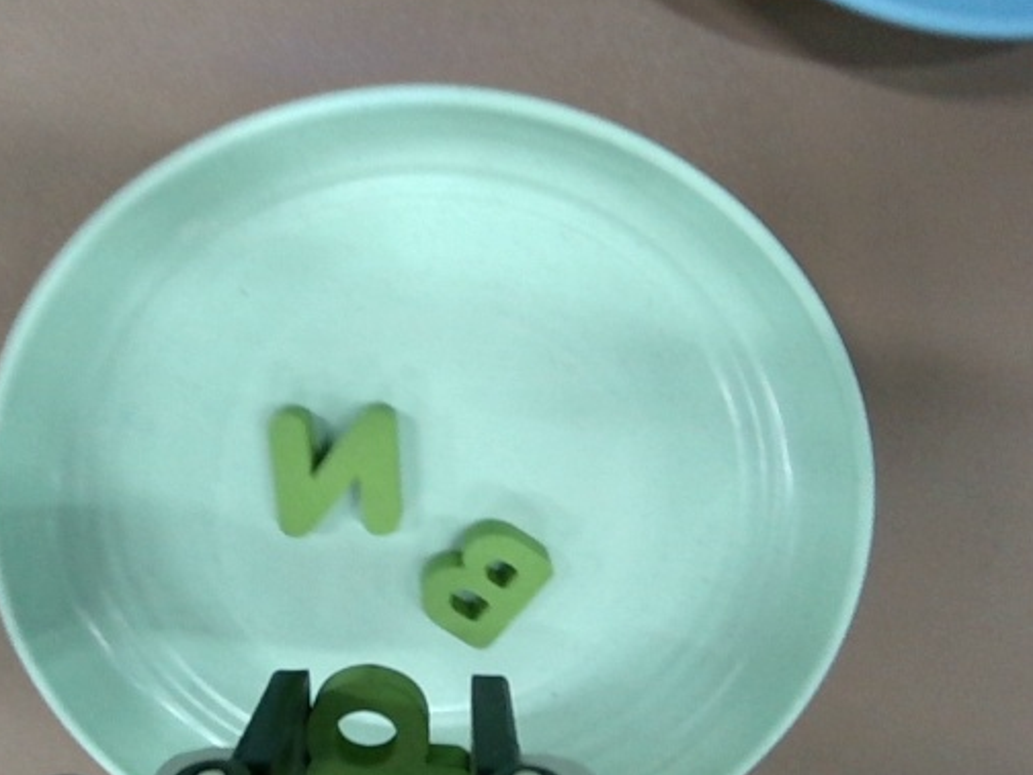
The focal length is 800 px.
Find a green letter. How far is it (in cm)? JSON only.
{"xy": [316, 472], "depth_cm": 18.4}
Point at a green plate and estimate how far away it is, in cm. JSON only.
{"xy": [611, 372], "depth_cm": 18.3}
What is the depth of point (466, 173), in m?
0.16
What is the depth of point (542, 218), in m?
0.17
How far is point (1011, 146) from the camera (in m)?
0.17
